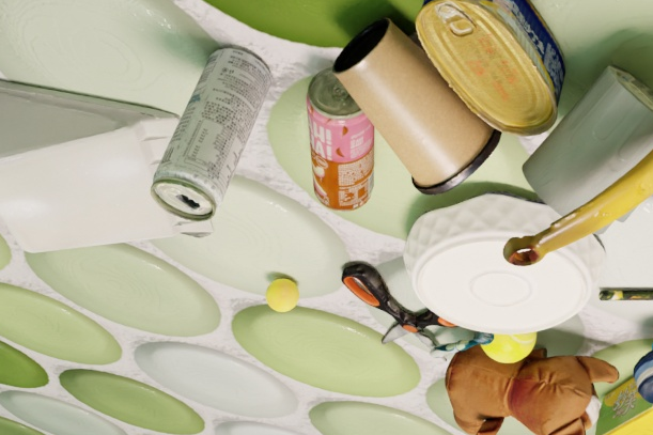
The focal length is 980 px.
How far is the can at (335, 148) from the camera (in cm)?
87.4
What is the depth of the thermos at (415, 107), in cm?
79.1
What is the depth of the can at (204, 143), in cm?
82.6
